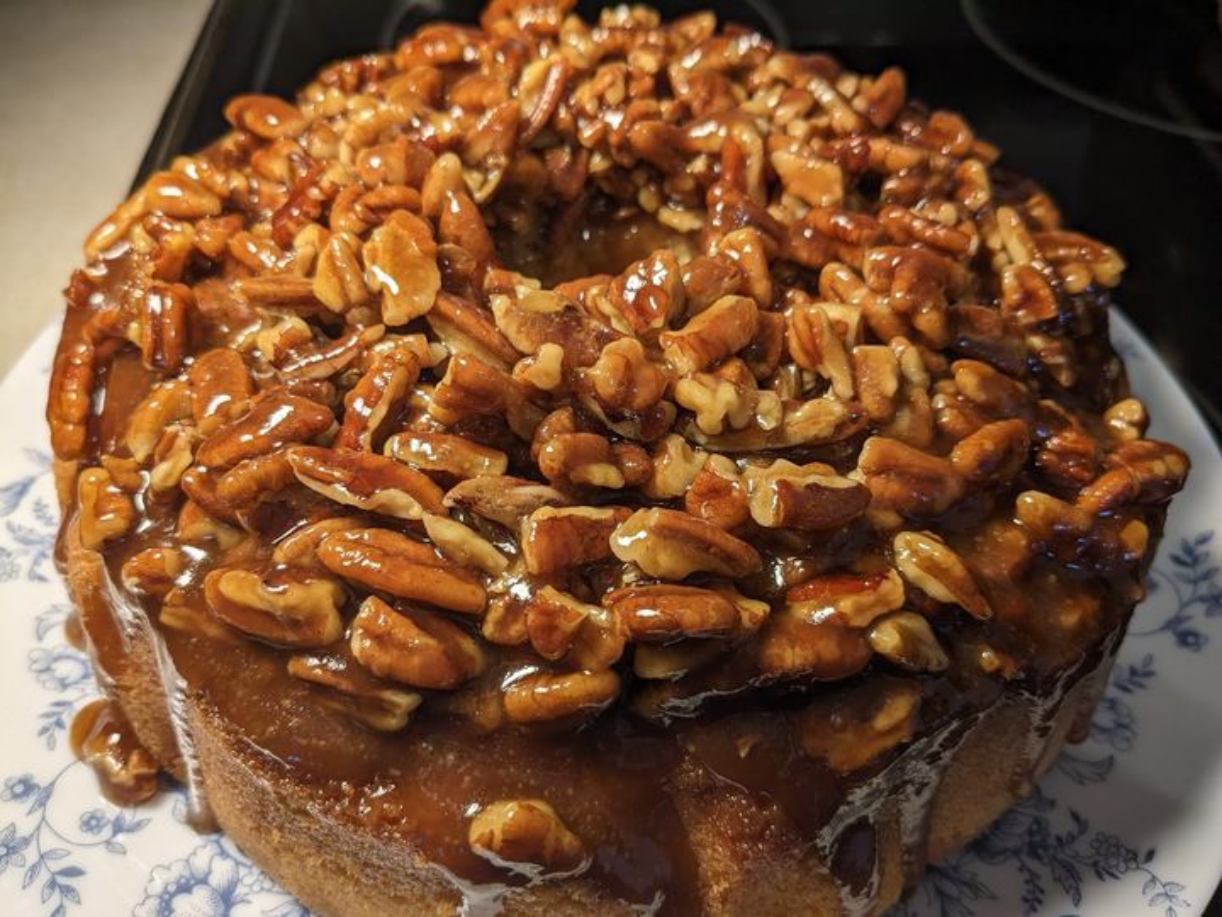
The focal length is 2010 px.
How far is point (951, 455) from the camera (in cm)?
40.2
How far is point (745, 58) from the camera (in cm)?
49.5
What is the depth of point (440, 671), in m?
0.368
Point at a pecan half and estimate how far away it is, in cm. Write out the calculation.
Location: (401, 569)
Edge pixels: (323, 540), (486, 598)
Size in pixels = sqrt((486 - 323)^2 + (598 - 540)^2) = 173 px
Actual size: about 3.2 cm
Depth = focal length * actual size / size in pixels = 2010 * 3.2 / 173 = 37.2 cm
